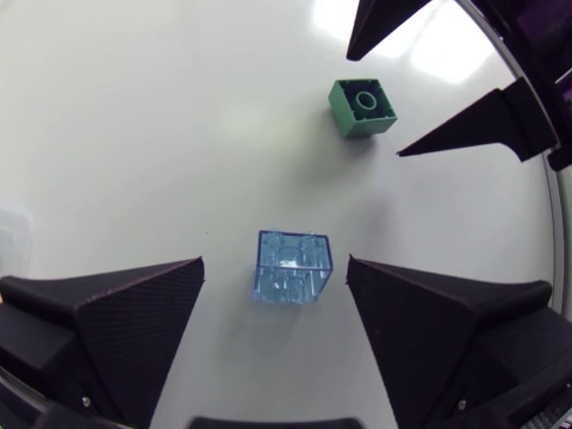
- Please determine whether the blue brick at (294, 268) is closer to the camera than point (176, 130).
A. Yes
B. No
- A. Yes
- closer to camera: point (269, 41) or point (257, 384)?
A. point (269, 41)
B. point (257, 384)
- B. point (257, 384)
- Estimate the real-world distance between the blue brick at (294, 268) and point (269, 41).
A. 13.6 inches
B. 6.5 inches
C. 3.1 inches
- B. 6.5 inches
- How far away does point (216, 257) sit from the point where this was shot?
A. 5.4 inches
B. 2.5 inches
C. 1.2 inches
- A. 5.4 inches
